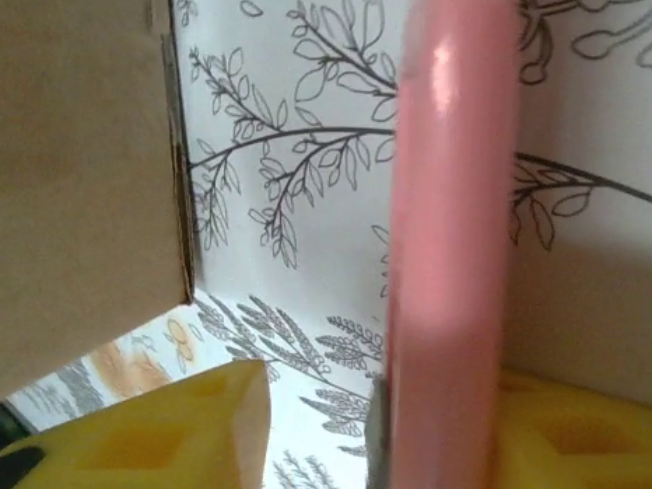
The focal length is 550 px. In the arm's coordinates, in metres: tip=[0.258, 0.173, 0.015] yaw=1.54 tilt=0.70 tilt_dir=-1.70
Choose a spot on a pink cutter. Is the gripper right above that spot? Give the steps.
Pink cutter: at (431, 422)
Going straight down, the gripper lands at: (392, 361)
Gap right in the image ≈ 0.023 m
Gap up in the image ≈ 0.020 m (measured parallel to the ground, though from here the point appears below the landing spot)
Image right, in the arm's axes = (cos(yaw), sin(yaw)) = (cos(1.54), sin(1.54)) = (0.031, 1.000)
Image up, in the arm's axes = (-sin(yaw), cos(yaw)) = (-1.000, 0.031)
Move = gap right * image right + gap up * image up = 0.023 * (0.031, 1.000) + 0.020 * (-1.000, 0.031) = (-0.019, 0.024) m
New position = tip + move = (0.258, 0.173) + (-0.019, 0.024) = (0.239, 0.197) m
Distance to move = sqrt((-0.019)^2 + 0.024^2) = 0.031 m
Lined up (within 0.02 m)? 0.031 >= 0.02, so no
